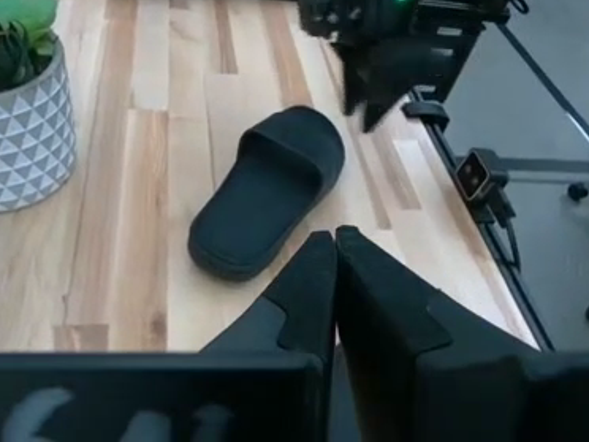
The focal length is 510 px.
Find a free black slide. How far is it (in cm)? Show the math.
Pixel: (290, 151)
Opposite edges: (232, 167), (298, 221)
Apparent size = √((298 - 232)² + (221 - 167)²) = 85 px
Actual size ≈ 8.3 cm
Depth = focal length · actual size / apparent size = 510 · 8.3 / 85 = 49.8 cm
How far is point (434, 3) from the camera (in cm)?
87.9
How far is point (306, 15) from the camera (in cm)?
46.5
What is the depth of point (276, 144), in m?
0.486
